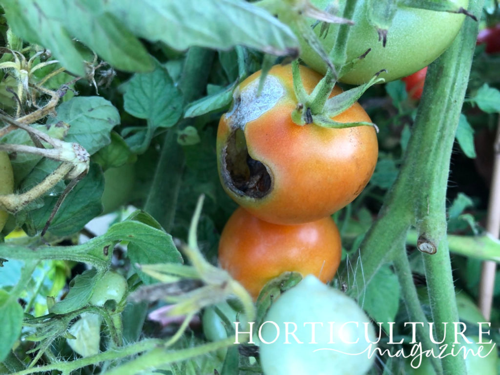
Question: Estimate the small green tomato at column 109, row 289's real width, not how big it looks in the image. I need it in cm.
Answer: 1.6 centimeters

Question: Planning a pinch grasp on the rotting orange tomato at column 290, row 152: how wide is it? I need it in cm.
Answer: 5.8 centimeters

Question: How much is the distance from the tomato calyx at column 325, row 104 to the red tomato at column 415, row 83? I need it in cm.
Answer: 17.6 centimeters

